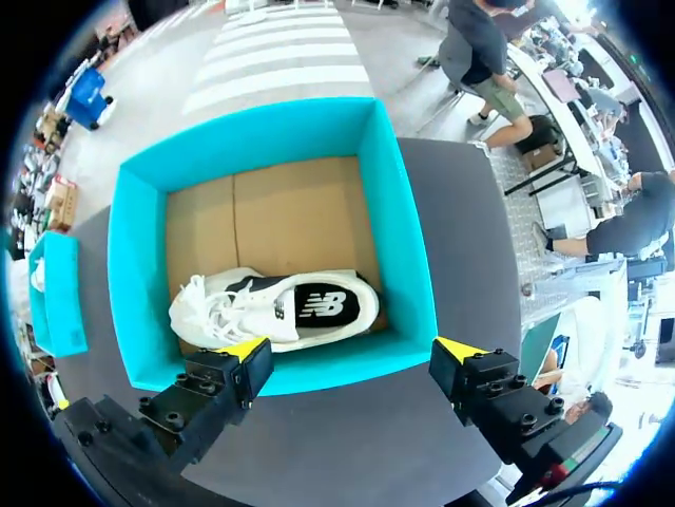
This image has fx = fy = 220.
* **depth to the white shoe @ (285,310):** 21 cm.
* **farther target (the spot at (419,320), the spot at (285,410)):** The spot at (285,410).
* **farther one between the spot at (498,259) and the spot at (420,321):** The spot at (498,259).
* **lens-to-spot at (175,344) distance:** 26 cm.
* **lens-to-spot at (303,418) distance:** 29 cm.
